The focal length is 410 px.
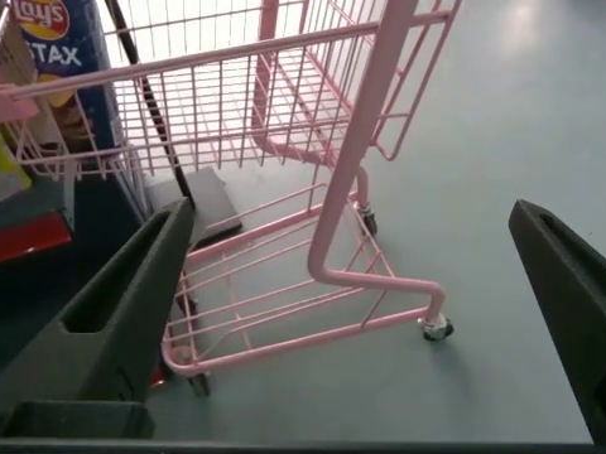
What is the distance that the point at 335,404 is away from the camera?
0.928 meters

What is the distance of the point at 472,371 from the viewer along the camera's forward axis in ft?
3.185

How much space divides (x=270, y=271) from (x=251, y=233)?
117 mm

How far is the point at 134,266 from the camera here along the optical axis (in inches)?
3.87

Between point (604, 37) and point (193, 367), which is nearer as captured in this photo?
point (193, 367)

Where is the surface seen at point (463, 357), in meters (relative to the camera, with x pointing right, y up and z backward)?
(0.392, -0.318, -0.994)

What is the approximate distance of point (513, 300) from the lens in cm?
109.1

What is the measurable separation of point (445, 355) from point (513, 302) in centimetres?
25.9

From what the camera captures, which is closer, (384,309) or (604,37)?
(384,309)

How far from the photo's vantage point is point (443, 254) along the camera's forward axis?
1.199 m

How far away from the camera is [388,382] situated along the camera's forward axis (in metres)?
0.958

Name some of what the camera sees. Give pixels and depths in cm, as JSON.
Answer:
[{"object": "floor", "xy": [573, 139], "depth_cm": 150.9}, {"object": "cart", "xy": [352, 164], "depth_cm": 49.9}]

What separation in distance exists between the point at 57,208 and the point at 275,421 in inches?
24.44

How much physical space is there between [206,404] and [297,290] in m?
0.342

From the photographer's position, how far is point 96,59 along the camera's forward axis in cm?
41.3

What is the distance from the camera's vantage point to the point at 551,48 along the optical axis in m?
1.950

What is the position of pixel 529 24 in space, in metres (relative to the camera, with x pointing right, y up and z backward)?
(1.189, 1.063, -2.122)

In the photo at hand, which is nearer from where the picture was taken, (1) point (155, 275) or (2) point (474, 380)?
(1) point (155, 275)
